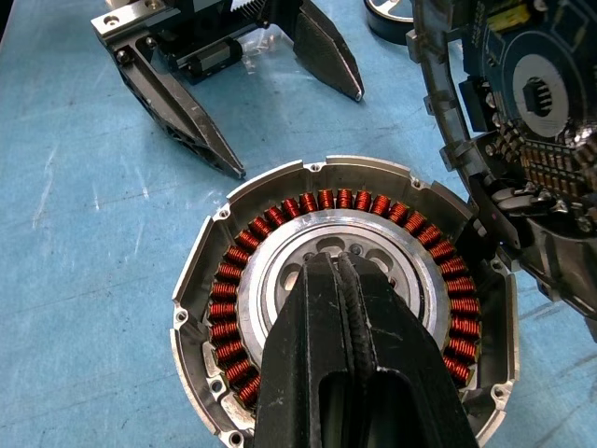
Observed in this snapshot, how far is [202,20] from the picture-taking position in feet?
0.606

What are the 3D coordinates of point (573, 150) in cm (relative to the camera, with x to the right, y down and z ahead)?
(5.2, -1.4, 6.7)

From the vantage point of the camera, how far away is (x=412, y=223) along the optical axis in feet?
0.397

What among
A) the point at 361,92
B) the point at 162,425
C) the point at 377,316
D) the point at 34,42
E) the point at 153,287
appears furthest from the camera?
the point at 34,42

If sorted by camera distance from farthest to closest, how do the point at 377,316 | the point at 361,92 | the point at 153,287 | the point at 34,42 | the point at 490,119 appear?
the point at 34,42, the point at 361,92, the point at 153,287, the point at 490,119, the point at 377,316

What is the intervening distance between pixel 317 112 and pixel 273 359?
5.83 inches

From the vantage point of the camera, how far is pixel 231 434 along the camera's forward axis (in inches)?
3.63

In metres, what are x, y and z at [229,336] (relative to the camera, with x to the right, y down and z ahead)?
(-0.019, 0.032, 0.109)

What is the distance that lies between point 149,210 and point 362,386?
132 millimetres

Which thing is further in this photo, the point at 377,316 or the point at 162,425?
the point at 162,425

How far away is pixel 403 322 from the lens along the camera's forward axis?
6.7 cm

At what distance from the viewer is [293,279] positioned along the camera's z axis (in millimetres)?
119

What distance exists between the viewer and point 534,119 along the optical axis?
75 millimetres

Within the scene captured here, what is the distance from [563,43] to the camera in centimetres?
6.0

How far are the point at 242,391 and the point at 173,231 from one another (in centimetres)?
7.9

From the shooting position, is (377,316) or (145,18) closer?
(377,316)

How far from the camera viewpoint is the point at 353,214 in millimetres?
124

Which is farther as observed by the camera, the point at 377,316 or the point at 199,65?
the point at 199,65

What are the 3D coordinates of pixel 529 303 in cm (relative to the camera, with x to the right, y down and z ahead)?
(8.6, 2.8, 13.1)

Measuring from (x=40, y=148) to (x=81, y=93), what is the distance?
41 mm

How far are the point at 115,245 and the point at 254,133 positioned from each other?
0.082 m

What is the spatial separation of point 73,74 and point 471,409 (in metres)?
0.254

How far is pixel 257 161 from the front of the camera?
173 mm
